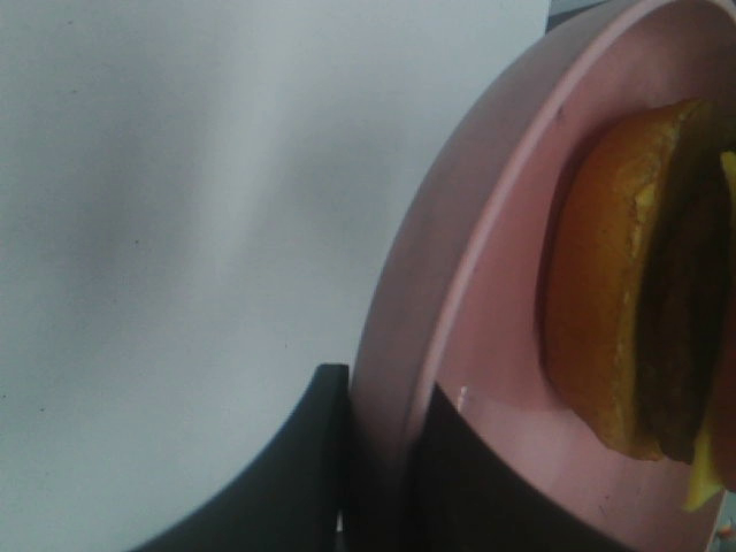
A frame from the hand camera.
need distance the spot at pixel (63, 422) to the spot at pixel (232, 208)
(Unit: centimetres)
10 centimetres
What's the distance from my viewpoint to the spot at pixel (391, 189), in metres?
0.31 metres
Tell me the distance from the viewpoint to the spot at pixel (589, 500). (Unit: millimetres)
195 millimetres
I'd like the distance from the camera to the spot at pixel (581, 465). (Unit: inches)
8 inches
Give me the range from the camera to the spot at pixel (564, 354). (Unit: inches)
6 inches
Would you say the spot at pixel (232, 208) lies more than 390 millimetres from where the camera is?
nope
